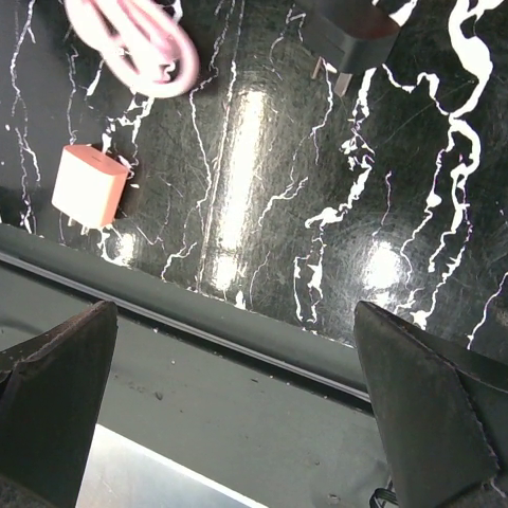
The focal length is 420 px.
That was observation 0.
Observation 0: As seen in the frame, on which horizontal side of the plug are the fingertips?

left

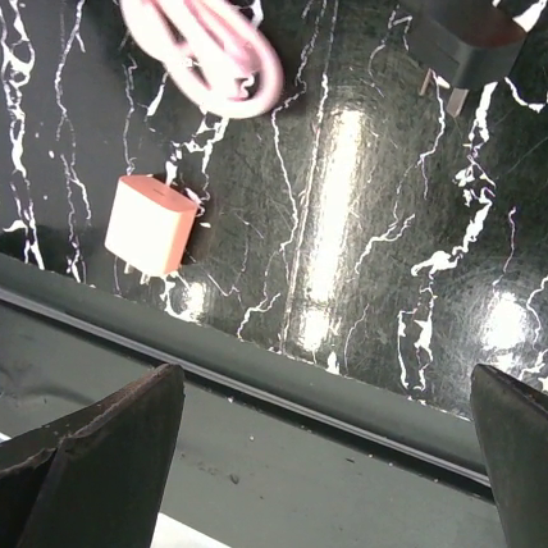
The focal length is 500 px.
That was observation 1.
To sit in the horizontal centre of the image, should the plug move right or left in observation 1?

left

